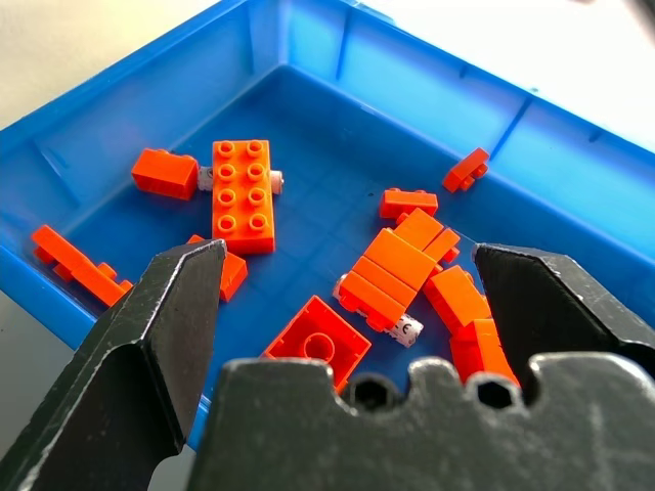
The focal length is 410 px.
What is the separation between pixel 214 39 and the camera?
0.723 ft

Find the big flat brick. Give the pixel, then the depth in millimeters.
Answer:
(244, 194), 202 millimeters

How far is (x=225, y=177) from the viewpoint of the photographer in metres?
0.202

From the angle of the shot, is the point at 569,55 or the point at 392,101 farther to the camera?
the point at 569,55

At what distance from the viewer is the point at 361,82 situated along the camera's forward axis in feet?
0.842

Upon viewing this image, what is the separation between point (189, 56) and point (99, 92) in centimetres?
5.4

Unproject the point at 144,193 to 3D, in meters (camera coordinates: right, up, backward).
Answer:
(-0.095, 0.027, -0.216)

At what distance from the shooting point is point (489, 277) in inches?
3.74

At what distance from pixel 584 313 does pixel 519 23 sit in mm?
383

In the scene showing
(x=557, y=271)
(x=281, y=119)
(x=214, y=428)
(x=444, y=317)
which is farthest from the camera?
(x=281, y=119)

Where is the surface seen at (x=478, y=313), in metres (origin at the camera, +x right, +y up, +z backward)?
(0.072, -0.032, -0.186)

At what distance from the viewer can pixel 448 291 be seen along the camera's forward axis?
7.56 inches

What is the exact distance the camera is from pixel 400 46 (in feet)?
0.757

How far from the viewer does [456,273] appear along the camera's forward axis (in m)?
0.197

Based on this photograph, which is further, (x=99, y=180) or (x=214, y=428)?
(x=99, y=180)

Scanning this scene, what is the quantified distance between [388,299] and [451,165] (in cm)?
12.1

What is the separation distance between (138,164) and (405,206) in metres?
0.142

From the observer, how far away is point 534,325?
0.245 ft

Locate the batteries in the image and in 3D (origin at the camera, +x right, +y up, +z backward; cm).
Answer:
(406, 330), at (3.9, -3.9, -18.5)
